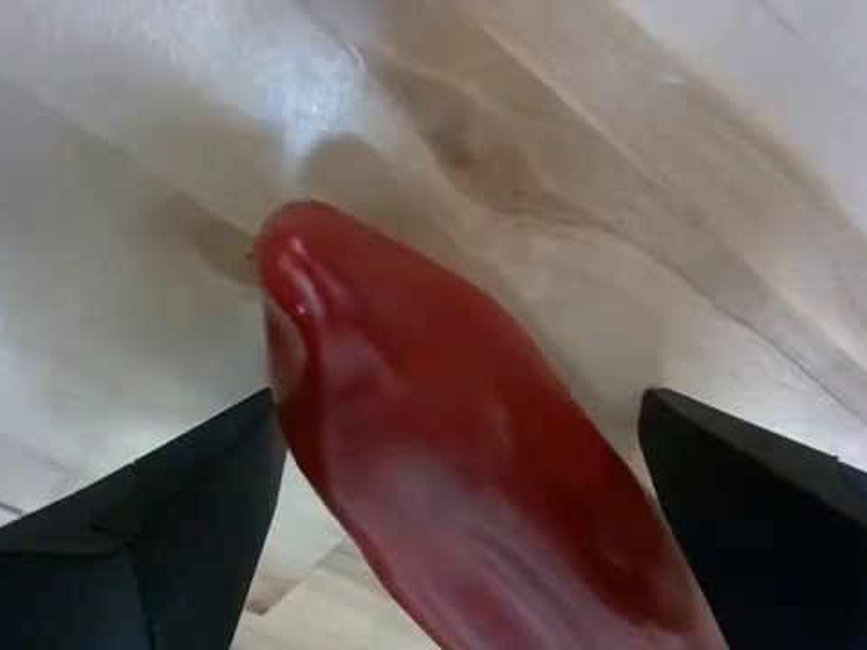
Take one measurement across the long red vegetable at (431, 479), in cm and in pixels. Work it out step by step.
Physical span ≈ 4.4 cm
Edge pixels: (354, 538), (560, 383)
Apparent span = √((560 - 354)² + (538 - 383)²) = 258 px
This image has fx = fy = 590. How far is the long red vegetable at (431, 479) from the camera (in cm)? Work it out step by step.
Depth = focal length × physical span / apparent span = 590 × 4.4 / 258 = 10.1 cm
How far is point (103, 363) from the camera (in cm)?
10.4
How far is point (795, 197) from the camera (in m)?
0.089
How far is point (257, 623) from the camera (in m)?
0.142
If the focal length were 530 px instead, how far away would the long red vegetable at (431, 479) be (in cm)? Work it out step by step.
Depth = focal length × physical span / apparent span = 530 × 4.4 / 258 = 9.0 cm
